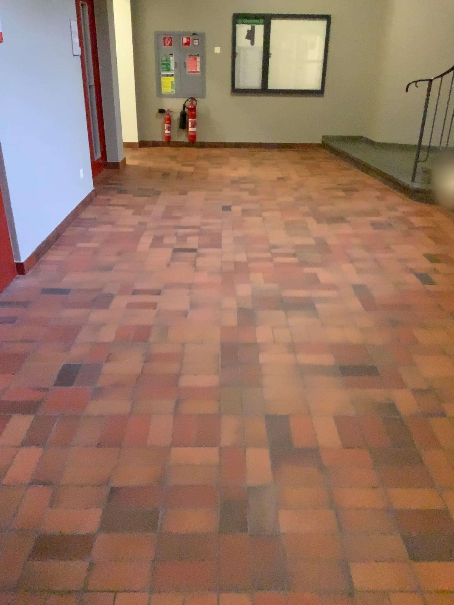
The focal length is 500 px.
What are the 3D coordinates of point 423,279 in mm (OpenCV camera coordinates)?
(1443, -125, 3668)

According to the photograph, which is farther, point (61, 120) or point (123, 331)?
point (61, 120)

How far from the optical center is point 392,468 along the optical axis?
195 centimetres

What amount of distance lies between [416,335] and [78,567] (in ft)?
7.09

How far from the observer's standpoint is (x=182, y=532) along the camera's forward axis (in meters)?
1.68

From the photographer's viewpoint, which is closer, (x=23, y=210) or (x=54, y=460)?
(x=54, y=460)

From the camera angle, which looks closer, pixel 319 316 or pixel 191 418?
pixel 191 418

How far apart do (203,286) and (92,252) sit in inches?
42.8

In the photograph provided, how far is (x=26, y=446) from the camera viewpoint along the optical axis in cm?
203

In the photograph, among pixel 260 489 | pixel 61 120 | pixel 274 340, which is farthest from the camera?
pixel 61 120

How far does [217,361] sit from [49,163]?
8.06 ft

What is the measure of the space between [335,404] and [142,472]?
36.8 inches

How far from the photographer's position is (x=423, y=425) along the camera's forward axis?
7.15 feet

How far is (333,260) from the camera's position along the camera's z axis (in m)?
3.95

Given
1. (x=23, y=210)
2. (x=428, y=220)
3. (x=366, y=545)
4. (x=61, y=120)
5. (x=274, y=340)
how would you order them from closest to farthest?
1. (x=366, y=545)
2. (x=274, y=340)
3. (x=23, y=210)
4. (x=61, y=120)
5. (x=428, y=220)

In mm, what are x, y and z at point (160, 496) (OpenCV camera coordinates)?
(-236, 726, 1814)

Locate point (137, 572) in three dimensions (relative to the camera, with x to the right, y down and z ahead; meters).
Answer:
(-0.27, 0.85, 1.55)

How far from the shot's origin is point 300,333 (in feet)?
9.52

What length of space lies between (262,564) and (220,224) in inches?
137

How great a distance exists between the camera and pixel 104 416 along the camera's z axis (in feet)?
7.28

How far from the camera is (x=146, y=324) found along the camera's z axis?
2.99m

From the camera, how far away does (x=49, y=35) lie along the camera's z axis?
13.1 feet

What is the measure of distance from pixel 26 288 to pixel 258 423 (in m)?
2.00
